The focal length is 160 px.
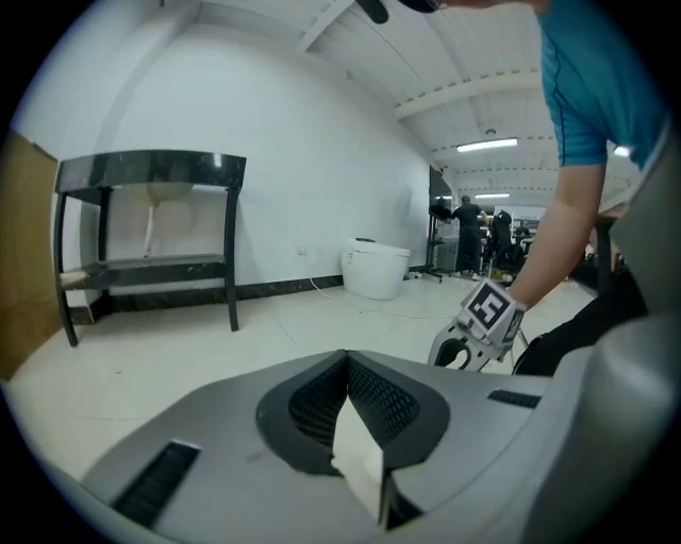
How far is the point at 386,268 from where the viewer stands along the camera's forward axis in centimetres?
132.0

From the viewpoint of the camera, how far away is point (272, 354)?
581 mm

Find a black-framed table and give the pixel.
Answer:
[148,171]

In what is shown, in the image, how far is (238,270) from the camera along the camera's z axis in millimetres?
1102

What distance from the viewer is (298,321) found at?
2.944 ft

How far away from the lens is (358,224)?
1.852 metres

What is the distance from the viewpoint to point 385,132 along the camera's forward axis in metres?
1.973

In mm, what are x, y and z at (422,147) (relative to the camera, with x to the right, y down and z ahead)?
(1739, -2662, 2827)

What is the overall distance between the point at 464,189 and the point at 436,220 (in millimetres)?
3765

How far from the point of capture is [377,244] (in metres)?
1.446

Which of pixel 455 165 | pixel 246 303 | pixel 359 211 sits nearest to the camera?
pixel 246 303

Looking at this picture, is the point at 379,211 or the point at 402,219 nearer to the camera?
the point at 379,211

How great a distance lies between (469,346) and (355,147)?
215.0 cm

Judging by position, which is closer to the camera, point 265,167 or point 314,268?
point 265,167

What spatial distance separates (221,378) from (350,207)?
1776mm

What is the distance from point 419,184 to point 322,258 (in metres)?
2.618

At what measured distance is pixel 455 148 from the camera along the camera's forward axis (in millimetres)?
2738

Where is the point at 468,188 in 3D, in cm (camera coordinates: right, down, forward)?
(457.3, -290.7, 465.0)
